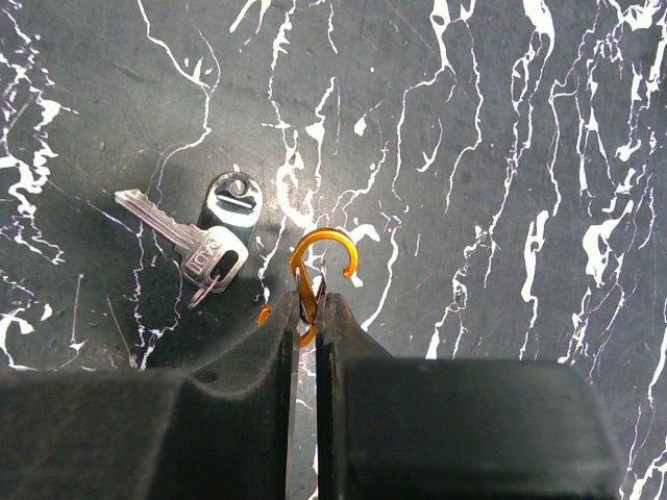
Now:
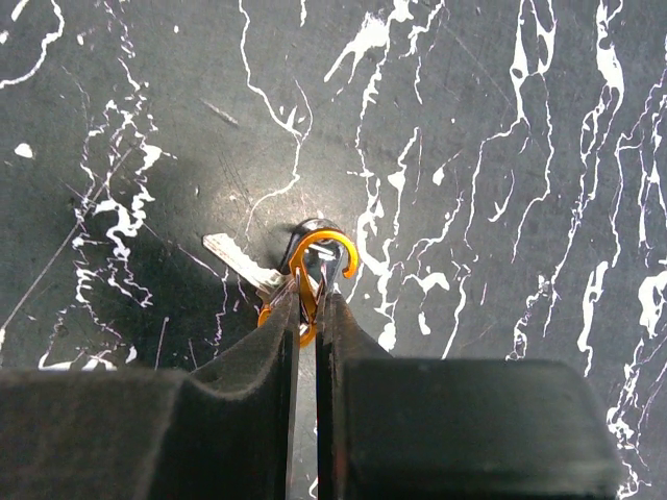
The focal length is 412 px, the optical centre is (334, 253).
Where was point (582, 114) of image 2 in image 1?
[511, 61]
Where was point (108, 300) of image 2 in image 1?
[17, 258]
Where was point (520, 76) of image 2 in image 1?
[442, 23]
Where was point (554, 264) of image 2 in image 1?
[491, 213]
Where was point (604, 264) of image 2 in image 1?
[545, 213]
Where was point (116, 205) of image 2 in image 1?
[16, 162]
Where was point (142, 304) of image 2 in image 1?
[53, 261]
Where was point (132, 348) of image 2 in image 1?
[47, 306]
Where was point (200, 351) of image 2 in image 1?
[120, 307]
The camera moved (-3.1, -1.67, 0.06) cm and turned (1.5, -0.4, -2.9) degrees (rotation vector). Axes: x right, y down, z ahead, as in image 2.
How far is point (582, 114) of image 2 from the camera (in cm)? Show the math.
Same point in image 1: (511, 61)
Lens distortion: small
Without the rotation = (511, 61) rotated by (-1.5, 0.4, 2.9) degrees = (522, 83)
Parallax in x = 522 - 582 = -60 px
Pixels from centre = 522 - 334 = 188 px
Depth = (focal length * move right - pixels from centre * move ahead) / parallax = (412 * (-3.1) - 188 * 0.06) / (-60) = (-1277.2 - 11.28) / (-60) = -1288.48 / (-60) = 21.5 cm
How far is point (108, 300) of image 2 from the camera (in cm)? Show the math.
Same point in image 1: (17, 258)
Lens distortion: small
Without the rotation = (17, 258) rotated by (-1.5, 0.4, 2.9) degrees = (21, 253)
Parallax in x = 21 - 108 = -87 px
Pixels from centre = 21 - 334 = -313 px
Depth = (focal length * move right - pixels from centre * move ahead) / parallax = (412 * (-3.1) - (-313) * 0.06) / (-87) = (-1277.2 - (-18.78)) / (-87) = -1258.42 / (-87) = 14.5 cm
